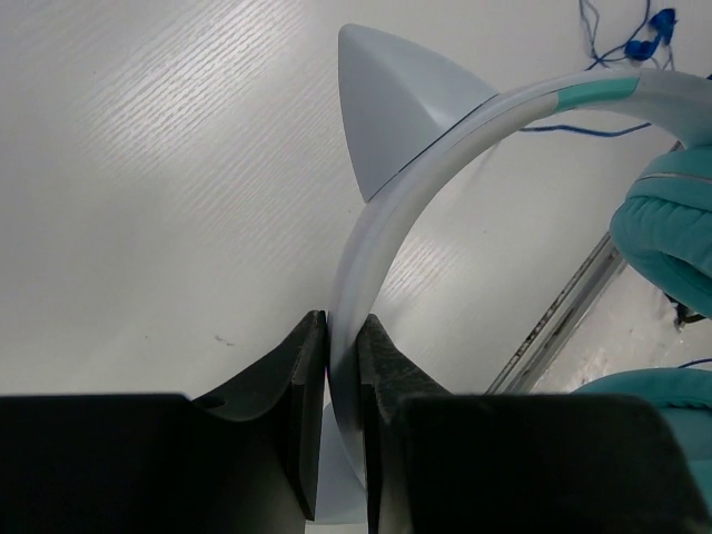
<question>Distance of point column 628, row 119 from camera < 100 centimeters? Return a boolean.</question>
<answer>true</answer>
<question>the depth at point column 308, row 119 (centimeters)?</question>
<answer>28.9 centimeters</answer>
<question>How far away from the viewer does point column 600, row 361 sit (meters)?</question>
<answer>0.392 meters</answer>
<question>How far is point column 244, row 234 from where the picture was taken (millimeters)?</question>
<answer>279 millimeters</answer>
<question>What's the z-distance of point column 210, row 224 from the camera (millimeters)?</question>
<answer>272 millimeters</answer>
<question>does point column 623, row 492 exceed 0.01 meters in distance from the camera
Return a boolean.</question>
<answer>true</answer>
